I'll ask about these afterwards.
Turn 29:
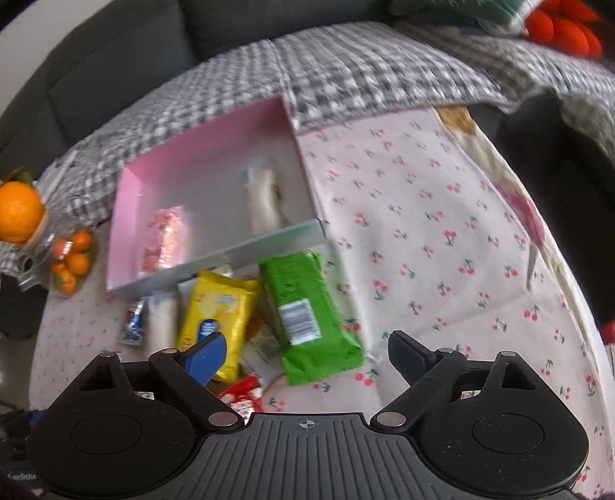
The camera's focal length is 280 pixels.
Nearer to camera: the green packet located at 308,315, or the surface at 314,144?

The green packet located at 308,315.

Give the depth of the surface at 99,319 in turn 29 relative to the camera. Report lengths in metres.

0.32 metres.

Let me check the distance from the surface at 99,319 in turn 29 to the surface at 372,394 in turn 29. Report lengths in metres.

0.36 metres.

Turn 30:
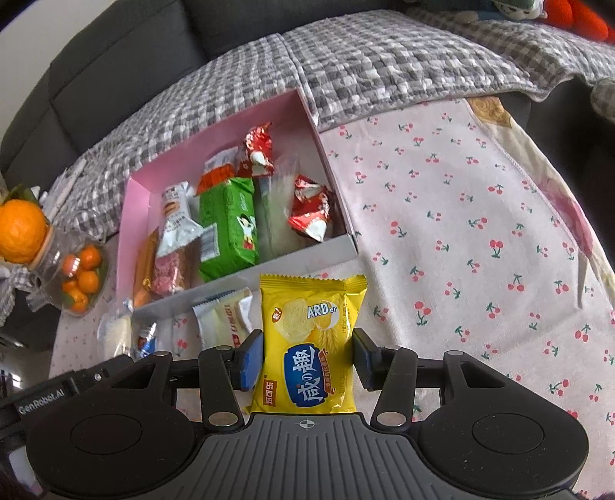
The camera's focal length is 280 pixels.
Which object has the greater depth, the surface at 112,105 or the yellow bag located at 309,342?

The surface at 112,105.

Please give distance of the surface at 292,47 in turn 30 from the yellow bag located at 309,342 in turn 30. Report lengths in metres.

0.59 metres.

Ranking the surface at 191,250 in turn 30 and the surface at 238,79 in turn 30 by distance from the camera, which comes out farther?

The surface at 238,79 in turn 30.

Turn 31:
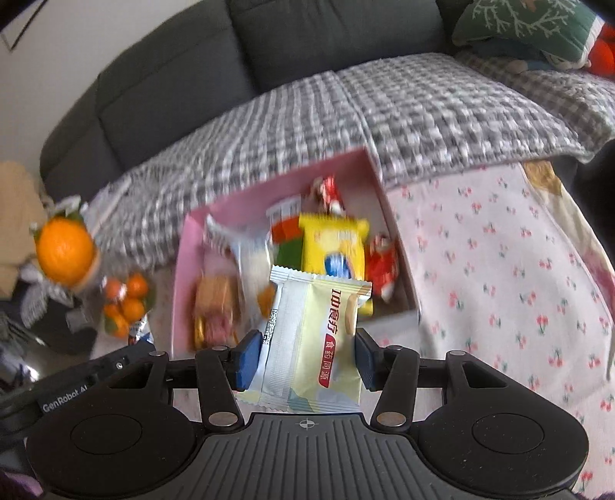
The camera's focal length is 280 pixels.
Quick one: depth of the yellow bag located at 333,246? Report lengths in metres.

0.25 metres.

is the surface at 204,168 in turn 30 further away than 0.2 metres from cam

Yep.

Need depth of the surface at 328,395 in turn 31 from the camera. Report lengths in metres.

0.12 metres.

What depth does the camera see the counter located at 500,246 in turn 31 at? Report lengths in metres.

0.25 metres.

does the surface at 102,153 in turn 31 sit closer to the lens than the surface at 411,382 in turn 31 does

Nope.

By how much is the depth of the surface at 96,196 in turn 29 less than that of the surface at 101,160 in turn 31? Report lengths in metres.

0.43 metres.

